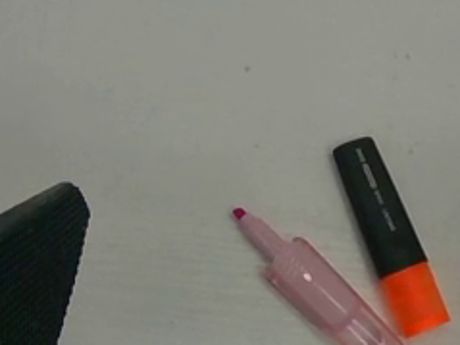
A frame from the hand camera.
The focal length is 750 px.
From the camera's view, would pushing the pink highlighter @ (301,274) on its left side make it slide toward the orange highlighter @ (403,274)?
yes
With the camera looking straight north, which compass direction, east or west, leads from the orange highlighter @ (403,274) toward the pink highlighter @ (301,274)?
west
